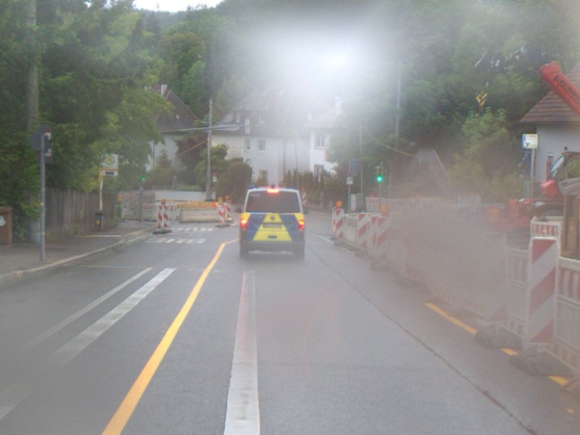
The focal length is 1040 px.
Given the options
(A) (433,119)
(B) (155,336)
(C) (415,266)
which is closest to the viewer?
(B) (155,336)

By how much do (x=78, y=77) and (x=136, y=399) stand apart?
23.5m

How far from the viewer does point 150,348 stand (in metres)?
11.2

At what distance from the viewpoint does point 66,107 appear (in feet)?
120

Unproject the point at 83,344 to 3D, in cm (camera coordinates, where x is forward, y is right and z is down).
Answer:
(1135, -227, 134)

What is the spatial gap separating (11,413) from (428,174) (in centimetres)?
6405

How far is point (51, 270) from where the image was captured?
23.1 meters

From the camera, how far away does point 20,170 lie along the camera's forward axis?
97.0 feet

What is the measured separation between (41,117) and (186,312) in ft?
55.7

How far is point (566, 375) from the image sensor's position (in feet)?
34.0

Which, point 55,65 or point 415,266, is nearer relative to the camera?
point 415,266

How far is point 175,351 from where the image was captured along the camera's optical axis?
35.7ft

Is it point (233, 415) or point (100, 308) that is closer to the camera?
point (233, 415)

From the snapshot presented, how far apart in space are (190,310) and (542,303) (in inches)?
244

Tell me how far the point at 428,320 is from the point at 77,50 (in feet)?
58.5

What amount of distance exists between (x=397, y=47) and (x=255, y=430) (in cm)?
7462

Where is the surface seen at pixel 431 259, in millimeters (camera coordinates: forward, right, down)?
(20672, 2751, 772)

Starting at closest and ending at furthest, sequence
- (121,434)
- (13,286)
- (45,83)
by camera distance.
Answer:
(121,434) < (13,286) < (45,83)

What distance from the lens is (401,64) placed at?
73.4m

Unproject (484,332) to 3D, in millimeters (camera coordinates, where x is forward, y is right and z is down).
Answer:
(12720, 2323, 1319)

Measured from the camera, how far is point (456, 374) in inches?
405

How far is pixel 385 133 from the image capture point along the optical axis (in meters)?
73.3

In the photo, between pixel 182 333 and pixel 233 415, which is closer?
pixel 233 415
